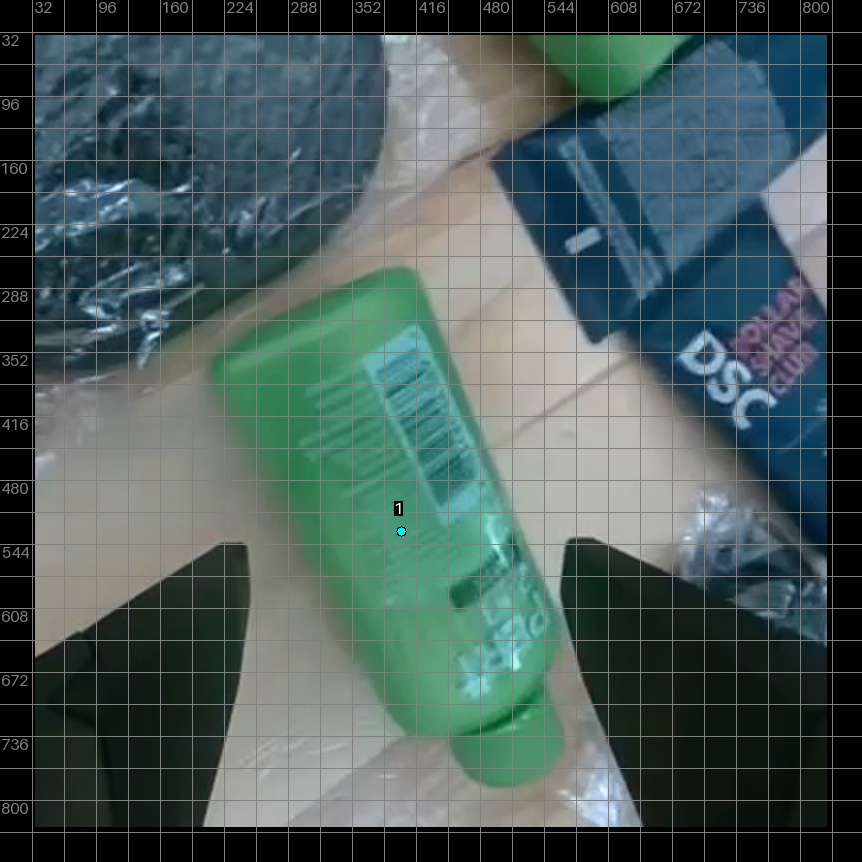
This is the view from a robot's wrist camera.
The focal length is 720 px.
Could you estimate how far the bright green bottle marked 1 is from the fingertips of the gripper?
0.6 centimetres

